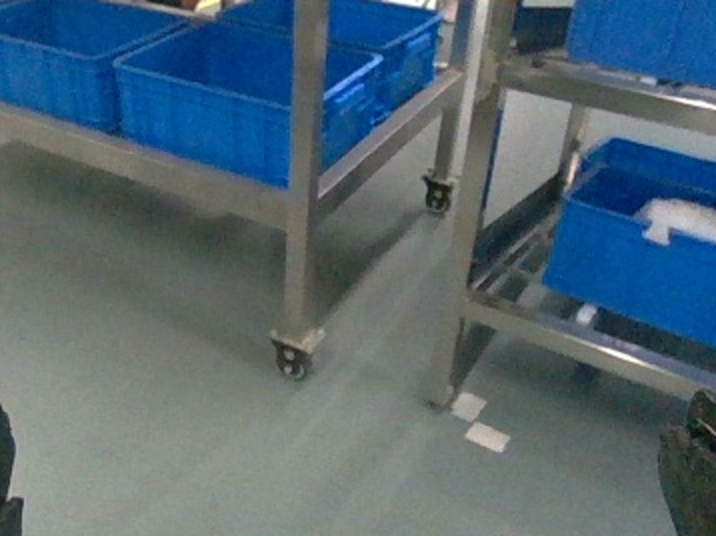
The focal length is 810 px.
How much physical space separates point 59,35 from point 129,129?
0.573 metres

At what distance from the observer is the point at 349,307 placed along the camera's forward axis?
1.802 meters

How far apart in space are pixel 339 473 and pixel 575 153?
3.271ft

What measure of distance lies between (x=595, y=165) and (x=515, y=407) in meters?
0.498

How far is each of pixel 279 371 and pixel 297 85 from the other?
613mm

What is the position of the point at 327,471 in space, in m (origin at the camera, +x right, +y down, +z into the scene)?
(-0.056, 0.350, 1.409)

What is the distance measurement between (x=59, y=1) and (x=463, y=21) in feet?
3.201

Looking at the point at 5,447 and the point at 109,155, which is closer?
the point at 5,447

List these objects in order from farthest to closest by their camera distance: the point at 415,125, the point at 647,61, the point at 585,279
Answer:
the point at 415,125, the point at 585,279, the point at 647,61

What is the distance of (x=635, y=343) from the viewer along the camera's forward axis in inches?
56.45

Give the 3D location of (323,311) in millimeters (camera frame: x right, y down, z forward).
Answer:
(-79, 94, 1776)

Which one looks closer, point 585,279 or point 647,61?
point 647,61

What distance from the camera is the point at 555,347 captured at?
135.1 cm

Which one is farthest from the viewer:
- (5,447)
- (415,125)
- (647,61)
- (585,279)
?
(415,125)

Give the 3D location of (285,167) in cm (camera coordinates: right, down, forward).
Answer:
(-12.9, -17.7, 140.9)

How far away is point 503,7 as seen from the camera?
1.124 metres

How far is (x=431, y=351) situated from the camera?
5.553ft

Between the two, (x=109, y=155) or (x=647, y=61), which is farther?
(x=109, y=155)

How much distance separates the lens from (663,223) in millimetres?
1311

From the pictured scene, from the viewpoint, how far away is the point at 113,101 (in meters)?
1.556

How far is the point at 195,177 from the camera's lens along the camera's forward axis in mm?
1462

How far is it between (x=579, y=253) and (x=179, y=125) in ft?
2.441

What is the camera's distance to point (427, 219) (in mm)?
2133
